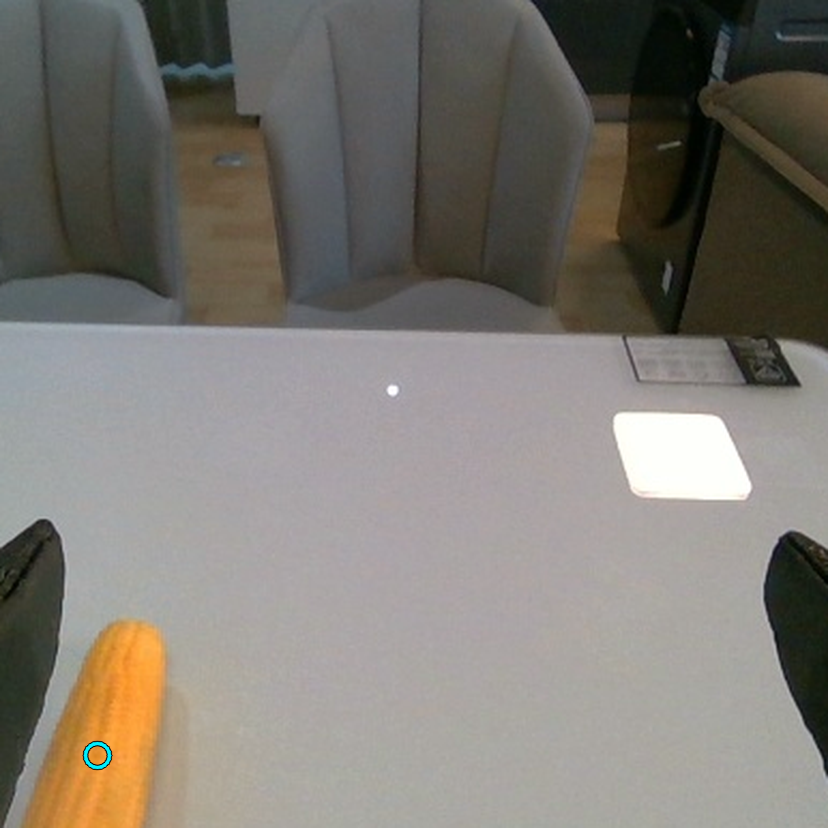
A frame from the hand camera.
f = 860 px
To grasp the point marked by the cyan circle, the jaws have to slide left.
